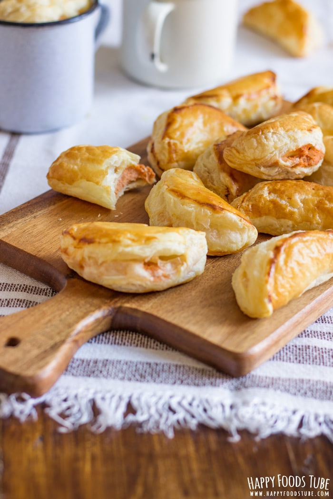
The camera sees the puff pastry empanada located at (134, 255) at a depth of 23.0 inches.
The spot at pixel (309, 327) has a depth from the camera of 24.2 inches.
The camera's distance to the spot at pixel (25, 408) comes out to 21.3 inches.
